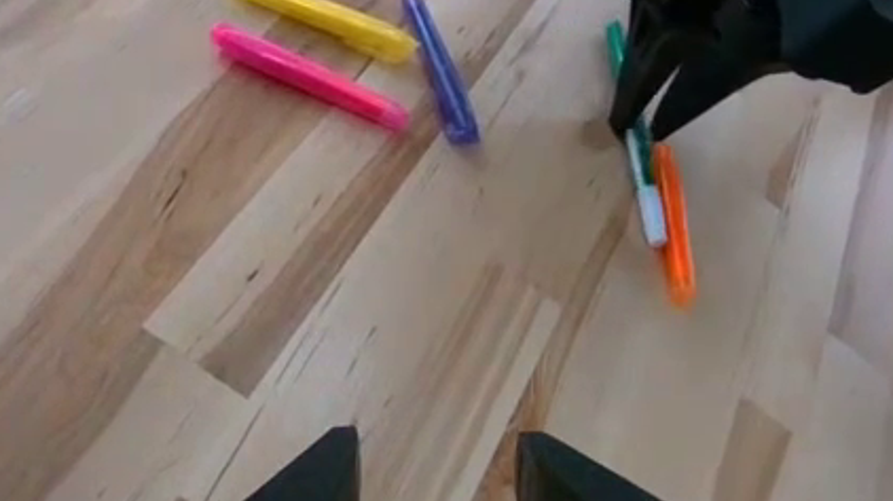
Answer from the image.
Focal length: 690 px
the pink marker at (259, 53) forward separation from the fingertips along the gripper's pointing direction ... 21 cm.
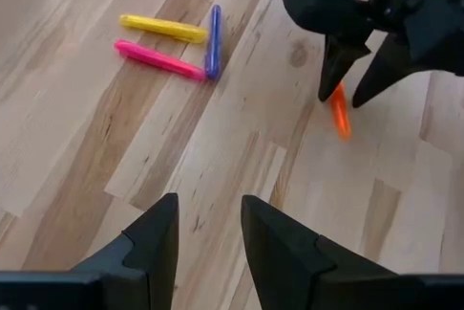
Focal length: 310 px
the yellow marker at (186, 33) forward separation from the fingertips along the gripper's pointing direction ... 23 cm.
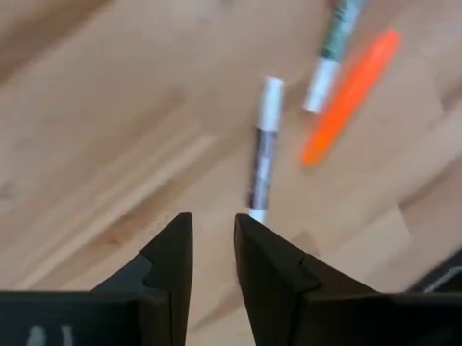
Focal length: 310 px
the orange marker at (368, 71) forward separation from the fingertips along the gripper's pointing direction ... 9 cm.
